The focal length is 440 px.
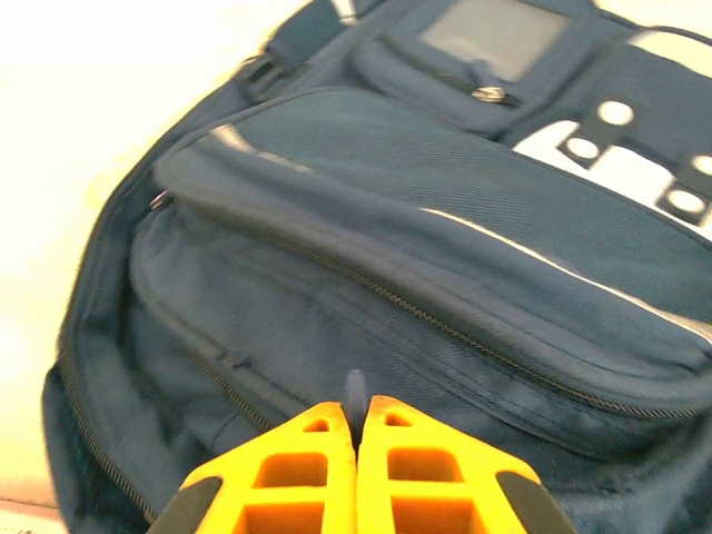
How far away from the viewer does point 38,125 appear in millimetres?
309

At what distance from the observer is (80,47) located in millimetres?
343

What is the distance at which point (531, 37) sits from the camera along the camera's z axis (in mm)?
293

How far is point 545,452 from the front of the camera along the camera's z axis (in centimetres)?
15.3

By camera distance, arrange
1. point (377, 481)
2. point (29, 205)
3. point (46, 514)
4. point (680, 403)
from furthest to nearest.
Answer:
point (29, 205) → point (46, 514) → point (680, 403) → point (377, 481)

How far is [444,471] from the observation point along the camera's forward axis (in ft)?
0.236

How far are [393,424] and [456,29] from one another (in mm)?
291

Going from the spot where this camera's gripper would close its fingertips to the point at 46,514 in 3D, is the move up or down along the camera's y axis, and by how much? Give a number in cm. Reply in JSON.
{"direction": "down", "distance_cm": 8.0}

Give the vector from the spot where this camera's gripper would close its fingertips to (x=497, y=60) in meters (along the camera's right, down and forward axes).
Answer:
(0.097, -0.170, 0.193)

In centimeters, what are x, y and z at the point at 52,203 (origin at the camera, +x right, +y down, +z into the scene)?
(-19.8, -4.1, 28.4)

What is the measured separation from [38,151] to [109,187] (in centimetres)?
6.1

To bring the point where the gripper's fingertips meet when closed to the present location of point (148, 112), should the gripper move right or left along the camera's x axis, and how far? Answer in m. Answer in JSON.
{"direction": "left", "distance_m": 0.152}

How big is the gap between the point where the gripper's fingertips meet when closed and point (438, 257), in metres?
0.085

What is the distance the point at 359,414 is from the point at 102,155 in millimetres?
301

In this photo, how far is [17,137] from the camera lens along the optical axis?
0.303 metres

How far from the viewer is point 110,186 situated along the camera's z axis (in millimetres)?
292

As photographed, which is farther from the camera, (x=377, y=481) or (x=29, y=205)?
(x=29, y=205)

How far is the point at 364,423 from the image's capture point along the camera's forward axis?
79 millimetres

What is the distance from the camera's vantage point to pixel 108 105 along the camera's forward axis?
1.052 feet

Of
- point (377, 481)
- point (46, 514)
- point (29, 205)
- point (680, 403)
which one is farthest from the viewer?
point (29, 205)

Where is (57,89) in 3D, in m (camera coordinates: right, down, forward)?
(-0.222, -0.132, 0.323)

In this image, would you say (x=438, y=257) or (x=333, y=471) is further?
(x=438, y=257)

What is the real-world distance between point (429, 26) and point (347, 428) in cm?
29.3

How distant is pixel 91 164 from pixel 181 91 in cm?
8.7

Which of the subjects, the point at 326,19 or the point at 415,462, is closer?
the point at 415,462

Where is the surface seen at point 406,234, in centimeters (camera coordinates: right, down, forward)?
(2.1, -1.2, 16.8)

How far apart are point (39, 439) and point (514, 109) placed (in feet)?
1.099
